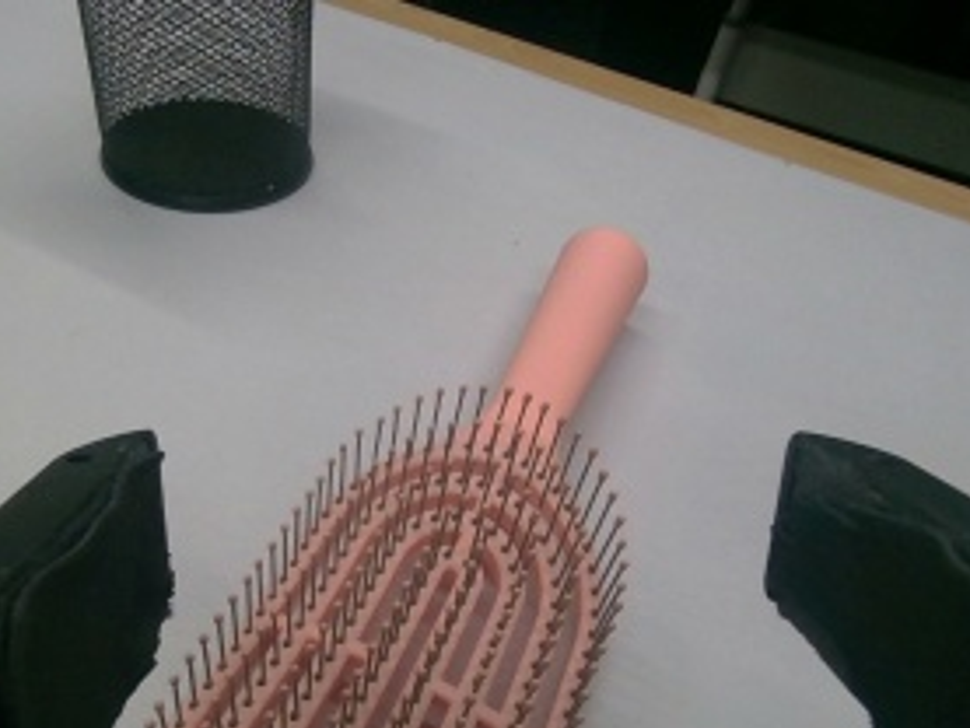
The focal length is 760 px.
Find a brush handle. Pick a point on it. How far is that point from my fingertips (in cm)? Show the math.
Where the fingertips would meet: at (461, 464), depth ≈ 11.2 cm
Brush handle: at (600, 274), depth ≈ 23.2 cm
Forward = object depth - fingertip depth = 23.2 - 11.2 = 12.0 cm
Right of the fingertips ≈ 5.2 cm
Down from the fingertips ≈ -5.1 cm
Straight-line distance = sqrt(forward^2 + right^2 + down^2) = sqrt(12.0^2 + 5.2^2 + (-5.1)^2) = 14.0 cm
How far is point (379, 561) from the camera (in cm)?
17.2
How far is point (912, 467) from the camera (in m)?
0.083
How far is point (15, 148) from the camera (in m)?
0.300
